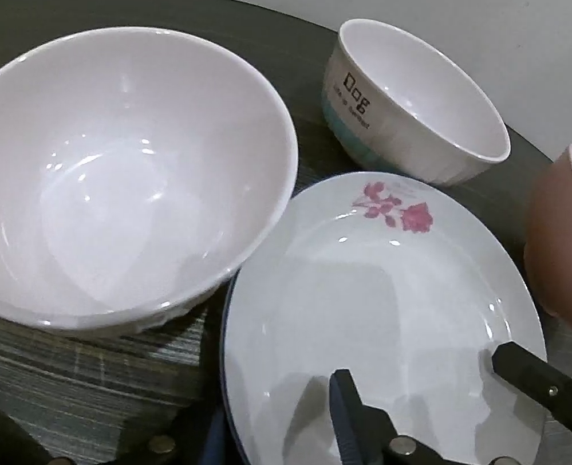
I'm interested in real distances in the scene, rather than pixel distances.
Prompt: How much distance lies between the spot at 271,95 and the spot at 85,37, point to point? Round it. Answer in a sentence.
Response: The vector from the spot at 271,95 to the spot at 85,37 has a length of 0.07 m.

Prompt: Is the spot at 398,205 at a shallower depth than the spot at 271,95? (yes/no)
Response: no

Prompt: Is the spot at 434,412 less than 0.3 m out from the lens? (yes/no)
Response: yes

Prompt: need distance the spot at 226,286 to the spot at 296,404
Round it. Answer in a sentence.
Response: A straight line from the spot at 226,286 to the spot at 296,404 would be 0.05 m long.

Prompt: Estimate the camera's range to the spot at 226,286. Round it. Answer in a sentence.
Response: The spot at 226,286 has a depth from the camera of 0.13 m.

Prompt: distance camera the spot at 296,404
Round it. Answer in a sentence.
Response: The image puts the spot at 296,404 at a depth of 0.11 m.

